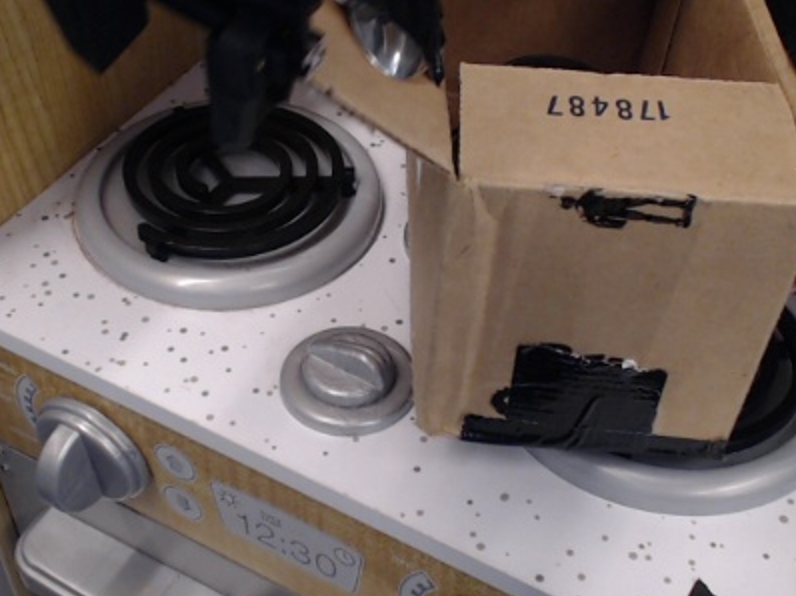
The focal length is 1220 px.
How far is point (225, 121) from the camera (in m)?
0.345
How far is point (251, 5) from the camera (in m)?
0.314
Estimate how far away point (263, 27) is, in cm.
31.2
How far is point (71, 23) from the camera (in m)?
0.351
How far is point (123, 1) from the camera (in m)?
0.366
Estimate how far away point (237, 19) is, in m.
0.315
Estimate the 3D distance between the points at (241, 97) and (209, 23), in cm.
2.1
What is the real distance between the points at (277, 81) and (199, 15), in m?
0.037
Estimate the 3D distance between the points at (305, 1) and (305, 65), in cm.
2.1
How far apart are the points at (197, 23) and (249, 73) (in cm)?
2.5
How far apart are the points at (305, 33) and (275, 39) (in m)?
0.010
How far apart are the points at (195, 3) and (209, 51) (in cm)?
1.5
